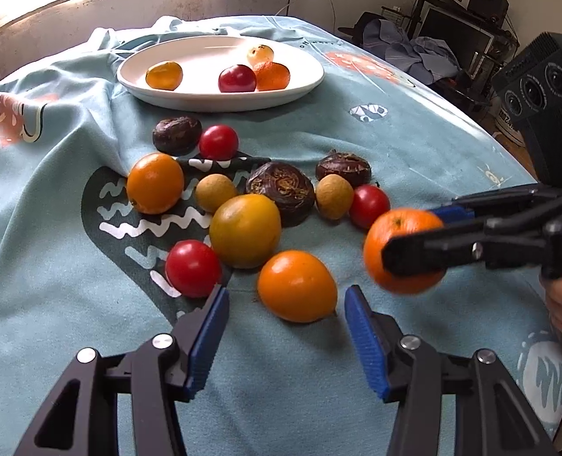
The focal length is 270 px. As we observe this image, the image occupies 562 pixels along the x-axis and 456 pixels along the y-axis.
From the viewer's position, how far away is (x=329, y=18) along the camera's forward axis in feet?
3.454

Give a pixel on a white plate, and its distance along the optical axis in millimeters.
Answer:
(198, 98), 204 millimeters

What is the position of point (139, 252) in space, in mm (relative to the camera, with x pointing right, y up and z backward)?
(-85, -15, -146)

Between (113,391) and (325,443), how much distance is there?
0.095 metres

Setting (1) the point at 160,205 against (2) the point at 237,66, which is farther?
(2) the point at 237,66

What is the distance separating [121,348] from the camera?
0.110m

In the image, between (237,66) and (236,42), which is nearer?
(237,66)

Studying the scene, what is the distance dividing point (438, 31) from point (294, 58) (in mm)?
1366

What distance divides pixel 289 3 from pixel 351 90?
3.397 ft

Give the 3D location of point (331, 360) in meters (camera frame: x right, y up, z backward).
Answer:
(0.025, -0.067, -0.124)

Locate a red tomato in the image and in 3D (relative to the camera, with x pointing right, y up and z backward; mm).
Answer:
(193,268), at (-42, -20, -125)

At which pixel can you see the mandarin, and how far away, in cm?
[405,224], 11.3 cm

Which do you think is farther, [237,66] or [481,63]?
[481,63]

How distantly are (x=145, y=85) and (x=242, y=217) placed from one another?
0.814 ft

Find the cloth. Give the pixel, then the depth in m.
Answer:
[374,127], 0.273 m

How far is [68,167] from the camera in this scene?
0.492ft

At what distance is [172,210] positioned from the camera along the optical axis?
0.561ft

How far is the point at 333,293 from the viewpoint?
0.415 feet

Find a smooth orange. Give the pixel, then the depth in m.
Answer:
(297, 286), 0.118 m

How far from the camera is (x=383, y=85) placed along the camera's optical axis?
0.349 meters

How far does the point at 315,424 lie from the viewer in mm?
102

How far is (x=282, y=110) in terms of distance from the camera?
0.257 m
